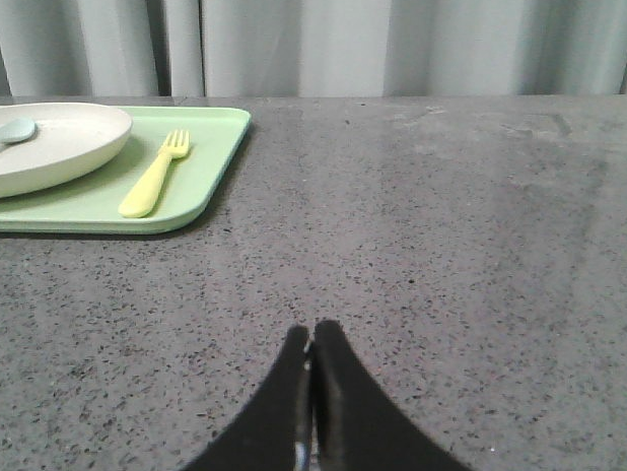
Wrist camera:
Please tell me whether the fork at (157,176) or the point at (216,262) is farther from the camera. The fork at (157,176)
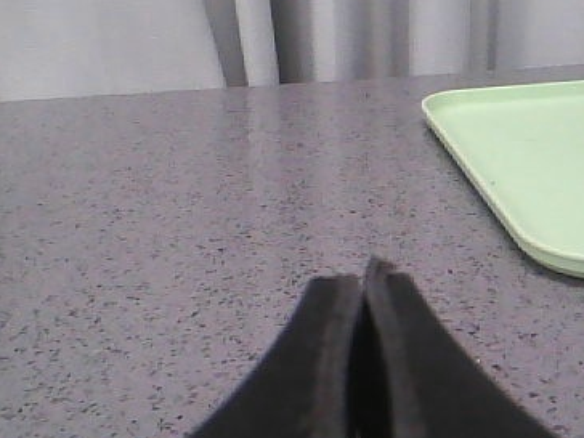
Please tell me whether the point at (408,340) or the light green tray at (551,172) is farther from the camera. The light green tray at (551,172)
